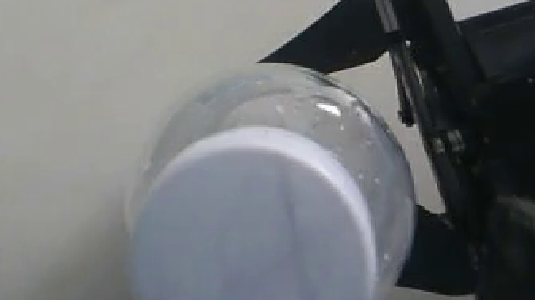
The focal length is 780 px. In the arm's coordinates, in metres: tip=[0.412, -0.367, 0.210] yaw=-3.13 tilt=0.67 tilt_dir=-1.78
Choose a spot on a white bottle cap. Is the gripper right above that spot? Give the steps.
White bottle cap: pixel (254, 257)
Spot straight below the gripper: (250, 252)
Offset right in the picture ≈ -0.001 m
Offset up in the picture ≈ -0.001 m
Picture right, in the arm's axes = (cos(yaw), sin(yaw)) = (cos(-3.13), sin(-3.13)) = (-1.000, -0.012)
Picture up, in the arm's axes = (-sin(yaw), cos(yaw)) = (0.012, -1.000)
Move = offset right × picture right + offset up × picture up = -0.001 × (-1.000, -0.012) + (-0.001) × (0.012, -1.000) = (0.001, 0.001) m
New position = tip + move = (0.412, -0.367) + (0.001, 0.001) = (0.413, -0.366) m
Distance to move = √(0.001² + 0.001²) = 0.001 m
Lined up (within 0.02 m)? 0.001 < 0.02, so yes
